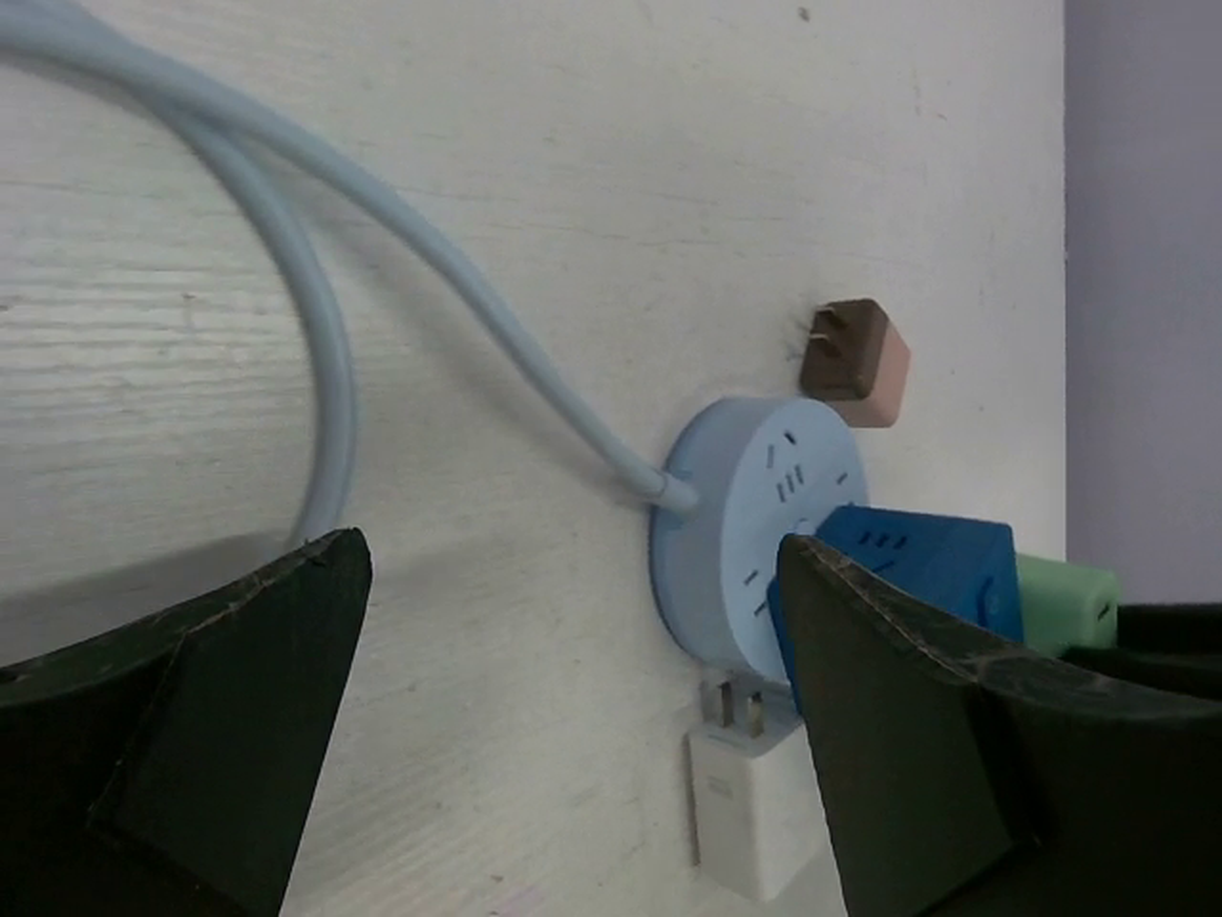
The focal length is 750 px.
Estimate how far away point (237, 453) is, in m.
0.16
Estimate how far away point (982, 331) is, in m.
0.46
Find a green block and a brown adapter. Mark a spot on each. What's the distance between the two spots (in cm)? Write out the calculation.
Green block: at (1072, 600), depth ~ 24.8 cm
Brown adapter: at (854, 363), depth ~ 29.8 cm
Difference across the image ~ 10.2 cm
Depth difference = 29.8 - 24.8 = 5.0 cm
Total distance = sqrt(difference across the image**2 + depth difference**2) = sqrt(10.2**2 + 5.0**2) = 11.4 cm
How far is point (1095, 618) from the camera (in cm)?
24.8
